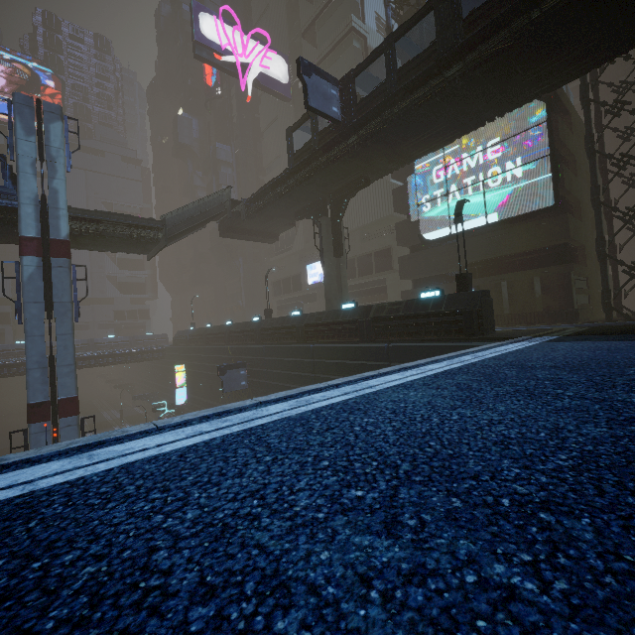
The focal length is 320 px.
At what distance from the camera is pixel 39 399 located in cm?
1711

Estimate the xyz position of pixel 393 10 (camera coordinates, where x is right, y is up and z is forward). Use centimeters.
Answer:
(642, 2596, 2684)

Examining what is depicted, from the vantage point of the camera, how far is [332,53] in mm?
40031

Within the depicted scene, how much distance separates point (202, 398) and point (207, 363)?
4.88 meters

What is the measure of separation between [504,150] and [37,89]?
9760 centimetres

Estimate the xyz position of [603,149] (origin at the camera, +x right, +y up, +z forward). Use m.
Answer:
(18.99, 11.16, 21.06)

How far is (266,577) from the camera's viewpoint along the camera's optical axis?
121cm

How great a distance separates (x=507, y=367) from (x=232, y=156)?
6517cm

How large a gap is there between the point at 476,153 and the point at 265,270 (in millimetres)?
41946

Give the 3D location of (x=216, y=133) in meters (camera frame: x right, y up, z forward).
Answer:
(-20.21, 36.94, 63.72)

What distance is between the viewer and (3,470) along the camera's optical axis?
8.45ft

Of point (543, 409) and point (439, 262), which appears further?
point (439, 262)

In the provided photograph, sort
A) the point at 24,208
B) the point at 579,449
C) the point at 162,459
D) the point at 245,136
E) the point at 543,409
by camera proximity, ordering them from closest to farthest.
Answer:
the point at 579,449 < the point at 162,459 < the point at 543,409 < the point at 24,208 < the point at 245,136

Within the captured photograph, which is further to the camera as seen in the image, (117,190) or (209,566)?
(117,190)

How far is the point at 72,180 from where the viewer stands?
73312mm

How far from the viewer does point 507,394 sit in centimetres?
364

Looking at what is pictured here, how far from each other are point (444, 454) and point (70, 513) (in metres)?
2.29

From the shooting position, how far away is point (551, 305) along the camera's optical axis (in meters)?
19.5

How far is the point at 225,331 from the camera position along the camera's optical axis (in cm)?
3184

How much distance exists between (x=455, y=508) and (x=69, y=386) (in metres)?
22.3

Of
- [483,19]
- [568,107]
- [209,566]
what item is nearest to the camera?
[209,566]

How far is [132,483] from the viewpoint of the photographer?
82.7 inches

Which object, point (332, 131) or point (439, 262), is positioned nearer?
point (332, 131)
